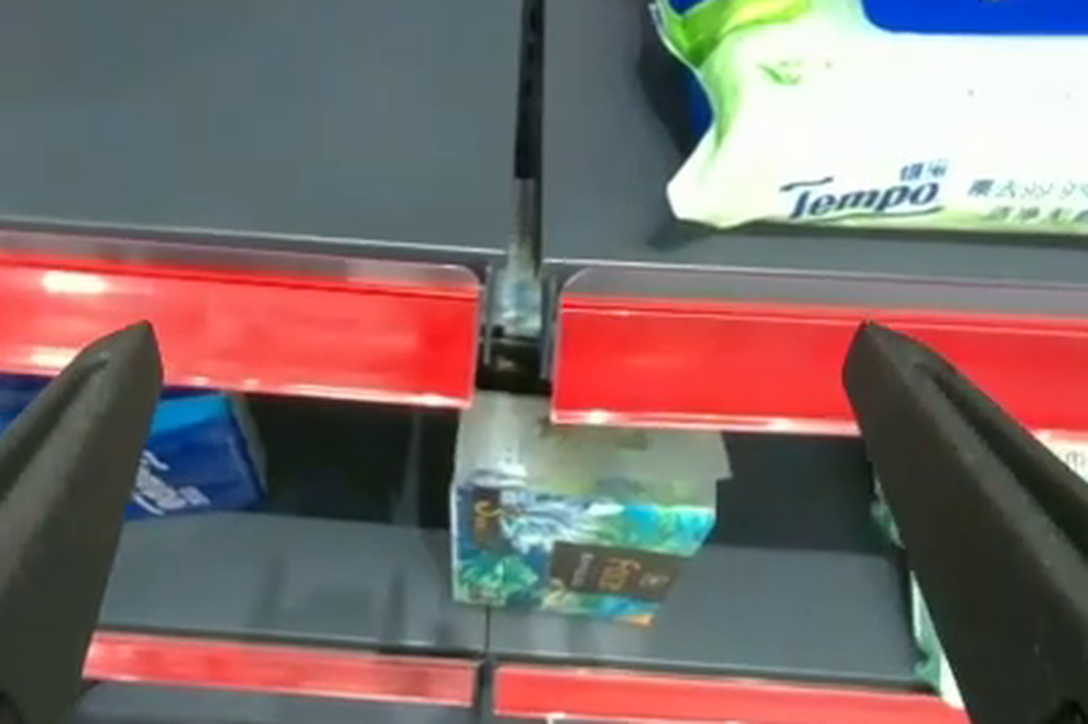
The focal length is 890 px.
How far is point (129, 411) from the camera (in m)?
0.111
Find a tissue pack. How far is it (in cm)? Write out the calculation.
Location: (580, 498)
Opposite edges: (453, 494), (711, 526)
Size in the image = sqrt((711 - 453)**2 + (526 - 494)**2) = 260 px
Real size ~ 13.8 cm
Depth = focal length * real size / size in the image = 890 * 13.8 / 260 = 47.2 cm
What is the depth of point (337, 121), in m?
0.284
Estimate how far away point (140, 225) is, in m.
0.260
